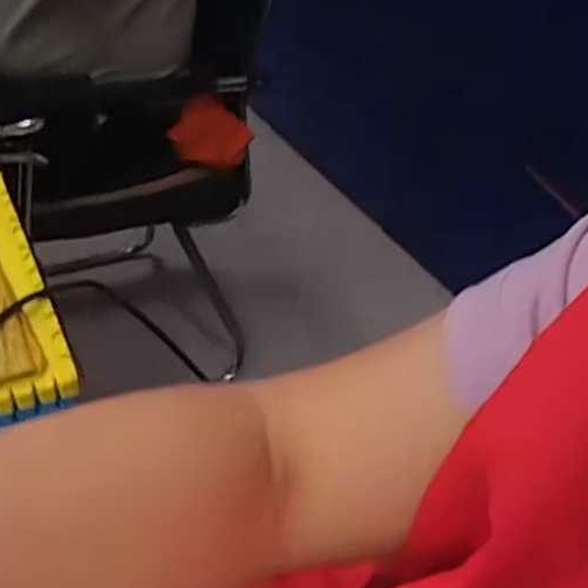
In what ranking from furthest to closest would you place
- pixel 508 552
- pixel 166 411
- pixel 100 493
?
pixel 166 411, pixel 100 493, pixel 508 552

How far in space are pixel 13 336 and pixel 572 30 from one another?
0.535 metres

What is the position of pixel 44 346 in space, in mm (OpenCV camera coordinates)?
(-136, 28, 402)

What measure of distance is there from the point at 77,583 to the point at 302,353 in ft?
4.375

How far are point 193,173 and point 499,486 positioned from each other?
35.24 inches

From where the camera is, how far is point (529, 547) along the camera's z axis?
0.202 metres

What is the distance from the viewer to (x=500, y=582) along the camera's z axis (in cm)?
20.7

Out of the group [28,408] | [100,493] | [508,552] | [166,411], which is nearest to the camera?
[508,552]

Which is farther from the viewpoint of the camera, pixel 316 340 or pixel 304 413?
pixel 316 340

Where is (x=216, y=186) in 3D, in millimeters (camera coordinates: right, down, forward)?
(-112, -153, 1086)

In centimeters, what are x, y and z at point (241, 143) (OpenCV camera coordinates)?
(-7.1, -20.2, 103.4)

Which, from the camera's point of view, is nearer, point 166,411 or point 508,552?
point 508,552

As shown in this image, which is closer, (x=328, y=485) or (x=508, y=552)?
(x=508, y=552)

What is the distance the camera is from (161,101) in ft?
3.096

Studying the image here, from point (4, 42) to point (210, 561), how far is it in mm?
1062

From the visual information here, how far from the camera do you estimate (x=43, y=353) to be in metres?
0.398

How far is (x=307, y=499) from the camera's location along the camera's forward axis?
0.277m

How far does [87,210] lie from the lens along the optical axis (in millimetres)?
1062

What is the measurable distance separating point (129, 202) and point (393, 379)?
2.818 feet

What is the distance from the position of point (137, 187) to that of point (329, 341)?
0.636m

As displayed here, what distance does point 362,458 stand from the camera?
0.272 meters

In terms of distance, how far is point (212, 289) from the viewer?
1379 millimetres

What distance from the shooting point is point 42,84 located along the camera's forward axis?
91.4cm
